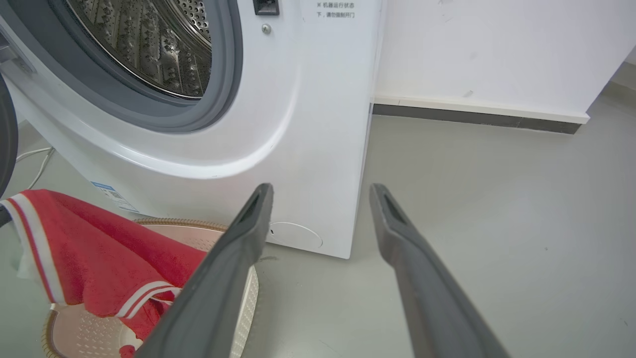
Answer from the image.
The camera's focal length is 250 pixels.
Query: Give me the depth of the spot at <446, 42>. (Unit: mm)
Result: 697 millimeters.
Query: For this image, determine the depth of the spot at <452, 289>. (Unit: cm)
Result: Its depth is about 6.4 centimeters.
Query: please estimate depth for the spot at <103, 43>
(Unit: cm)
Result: That's 39.7 centimeters.
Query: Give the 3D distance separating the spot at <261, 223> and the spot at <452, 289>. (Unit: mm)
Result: ~65 millimeters
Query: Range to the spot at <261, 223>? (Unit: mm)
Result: Looks like 91 millimeters.
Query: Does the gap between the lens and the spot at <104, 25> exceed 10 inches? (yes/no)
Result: yes
